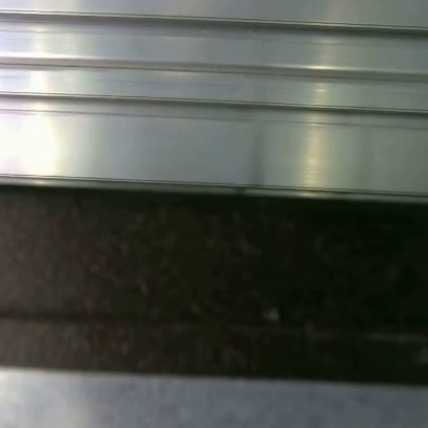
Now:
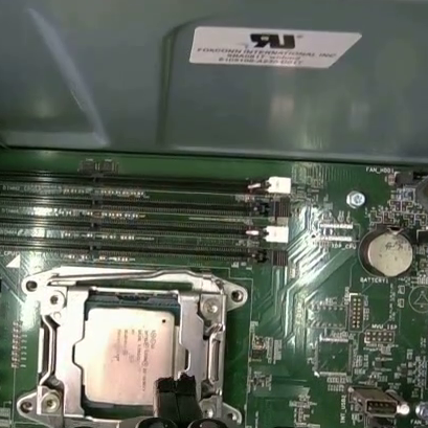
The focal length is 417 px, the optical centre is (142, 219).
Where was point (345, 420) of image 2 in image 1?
out of view
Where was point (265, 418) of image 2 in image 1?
out of view
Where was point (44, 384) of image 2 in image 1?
out of view
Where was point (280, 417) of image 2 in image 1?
out of view
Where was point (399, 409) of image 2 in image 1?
out of view
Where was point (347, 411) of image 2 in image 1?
out of view
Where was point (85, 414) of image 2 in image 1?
out of view
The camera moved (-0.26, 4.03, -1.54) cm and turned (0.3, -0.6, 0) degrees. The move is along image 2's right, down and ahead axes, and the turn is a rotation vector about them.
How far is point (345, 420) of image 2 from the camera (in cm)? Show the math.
In image 1: out of view, so can't triangulate
Estimated depth ≈ 18.7 cm
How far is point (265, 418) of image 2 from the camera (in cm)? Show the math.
In image 1: out of view, so can't triangulate
Estimated depth ≈ 18.8 cm
